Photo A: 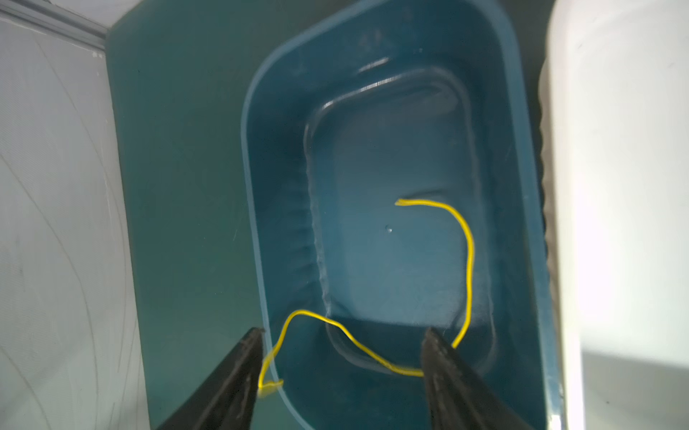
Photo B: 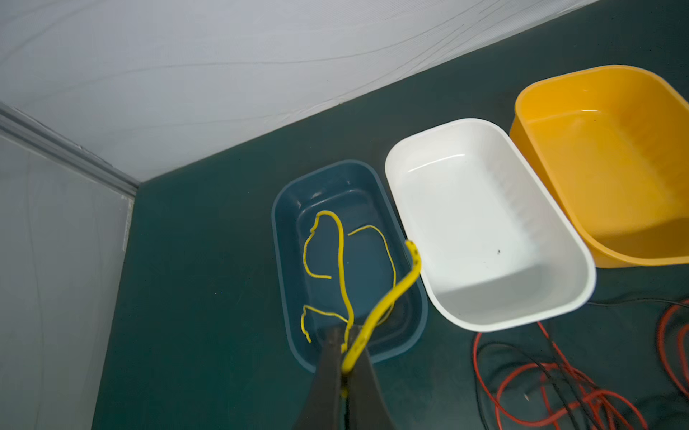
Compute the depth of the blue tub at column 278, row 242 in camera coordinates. 33.6 cm
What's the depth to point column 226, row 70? 42.4 cm
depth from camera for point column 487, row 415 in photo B 26.0 cm
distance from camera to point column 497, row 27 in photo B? 48.2 cm
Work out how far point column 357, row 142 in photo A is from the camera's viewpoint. 20.2 cm
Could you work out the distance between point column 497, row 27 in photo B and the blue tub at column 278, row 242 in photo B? 57.1 cm
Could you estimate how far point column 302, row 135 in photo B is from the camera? 50.6 cm
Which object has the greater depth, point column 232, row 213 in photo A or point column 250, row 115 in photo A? point column 232, row 213 in photo A
